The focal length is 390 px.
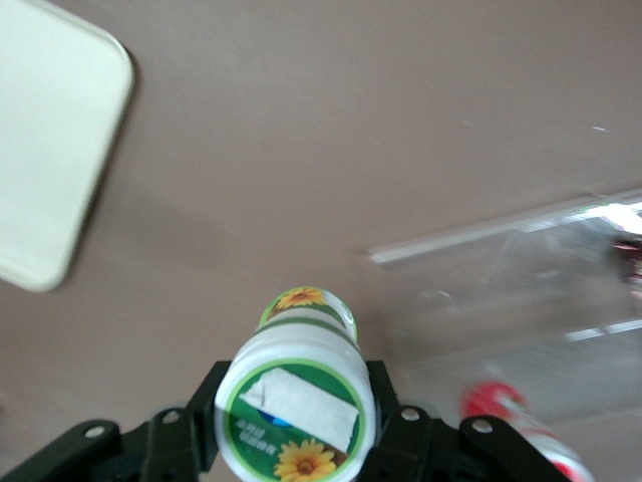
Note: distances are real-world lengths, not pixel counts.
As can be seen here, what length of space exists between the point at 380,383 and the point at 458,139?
0.30 m

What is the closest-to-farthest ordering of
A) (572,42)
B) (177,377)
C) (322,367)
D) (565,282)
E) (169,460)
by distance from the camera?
(169,460)
(322,367)
(572,42)
(565,282)
(177,377)

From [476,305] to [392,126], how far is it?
198 mm

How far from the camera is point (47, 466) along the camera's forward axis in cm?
8.7

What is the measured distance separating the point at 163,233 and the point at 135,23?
0.20m

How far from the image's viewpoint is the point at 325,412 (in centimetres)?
11.8

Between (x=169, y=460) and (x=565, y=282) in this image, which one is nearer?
(x=169, y=460)

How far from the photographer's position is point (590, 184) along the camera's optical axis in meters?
0.37

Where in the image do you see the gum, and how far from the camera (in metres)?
(298, 397), 0.119 metres

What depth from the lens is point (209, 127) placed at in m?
0.37

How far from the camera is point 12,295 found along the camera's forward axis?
0.40 metres

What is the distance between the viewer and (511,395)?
31.2 cm

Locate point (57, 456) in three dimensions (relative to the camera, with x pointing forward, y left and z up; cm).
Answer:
(9.1, 6.3, -5.1)

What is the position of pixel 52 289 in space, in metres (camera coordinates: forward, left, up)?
(0.401, 0.286, -0.050)

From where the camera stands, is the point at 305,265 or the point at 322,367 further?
the point at 305,265

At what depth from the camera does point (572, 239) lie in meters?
0.38

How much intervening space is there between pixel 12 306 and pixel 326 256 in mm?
338

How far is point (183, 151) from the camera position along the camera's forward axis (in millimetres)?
373

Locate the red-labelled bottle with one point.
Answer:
(512,417)
